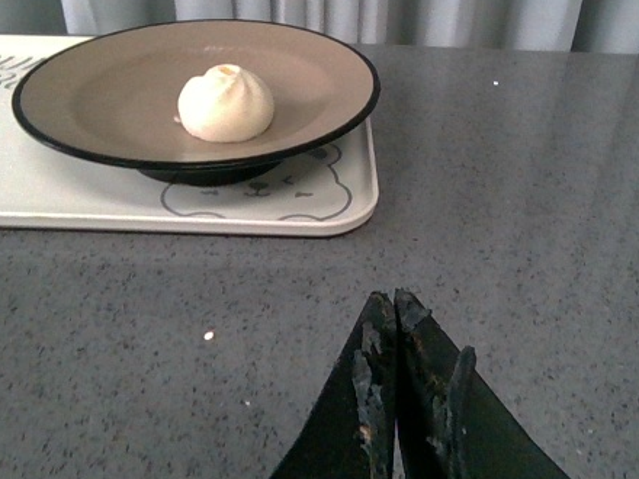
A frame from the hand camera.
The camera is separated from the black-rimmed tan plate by thirty-nine centimetres.
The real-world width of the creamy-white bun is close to six centimetres.
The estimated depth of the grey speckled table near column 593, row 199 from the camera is thirty-seven centimetres.
